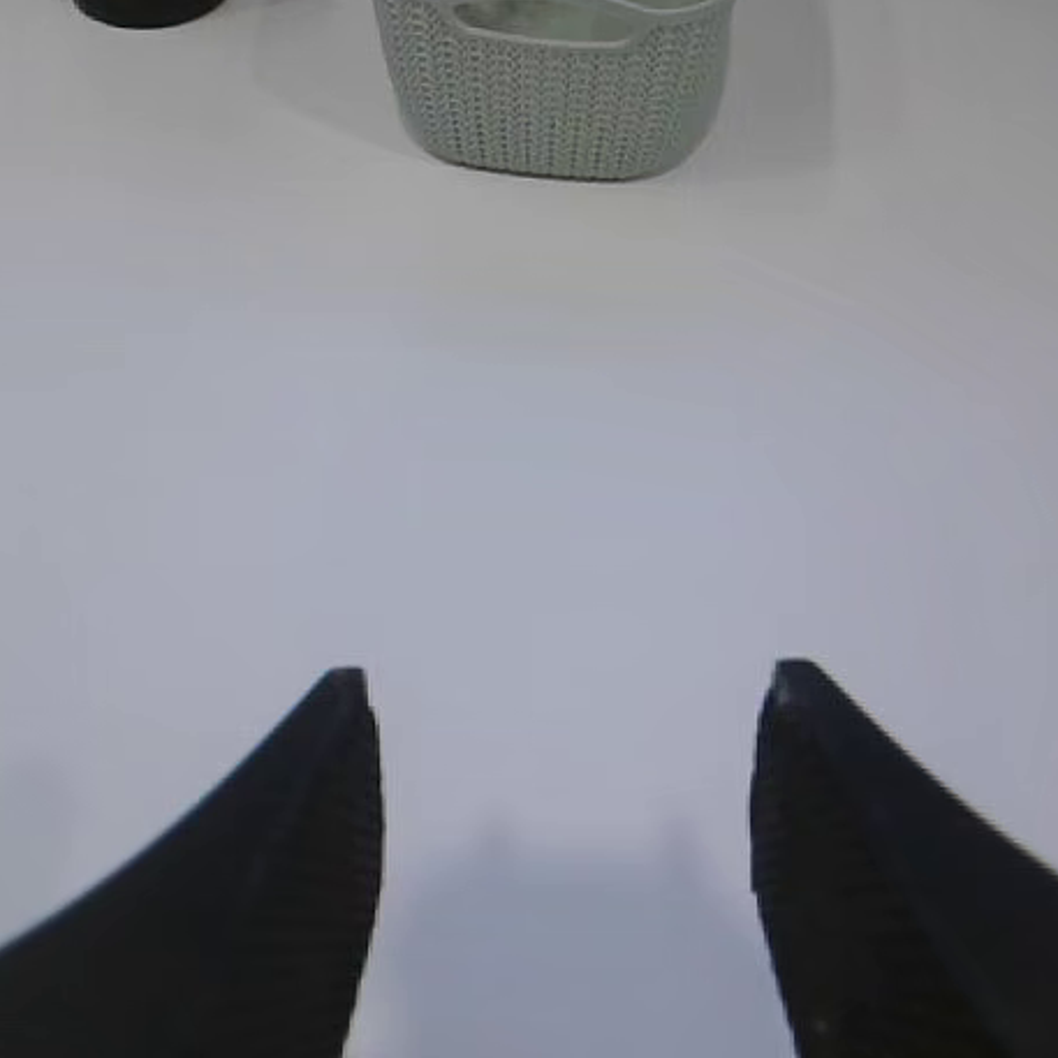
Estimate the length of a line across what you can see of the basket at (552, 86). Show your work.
Real size ≈ 14.2 cm
Edges: (387, 64), (728, 64)
Size in the image = 728 − 387 = 341 px
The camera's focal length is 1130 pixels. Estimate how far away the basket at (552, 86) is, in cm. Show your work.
Distance from the camera = focal length × real size / size in the image = 1130 × 14.2 / 341 = 47.1 cm
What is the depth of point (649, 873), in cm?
32.6
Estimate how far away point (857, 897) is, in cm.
8.7
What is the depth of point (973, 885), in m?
0.077
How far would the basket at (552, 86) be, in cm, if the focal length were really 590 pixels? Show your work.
Distance from the camera = focal length × real size / size in the image = 590 × 14.2 / 341 = 24.6 cm
